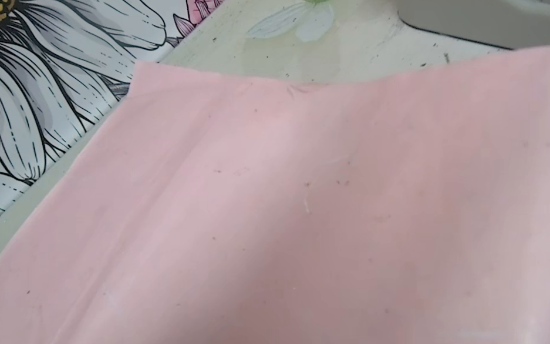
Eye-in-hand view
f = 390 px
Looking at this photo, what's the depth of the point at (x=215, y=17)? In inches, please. 16.0in.
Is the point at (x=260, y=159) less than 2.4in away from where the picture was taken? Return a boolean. False
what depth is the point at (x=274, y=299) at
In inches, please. 4.1in.
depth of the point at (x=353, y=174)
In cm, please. 10.9cm.
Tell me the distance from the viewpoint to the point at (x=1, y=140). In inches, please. 15.8in.
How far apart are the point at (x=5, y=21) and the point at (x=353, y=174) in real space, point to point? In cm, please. 37.1cm.
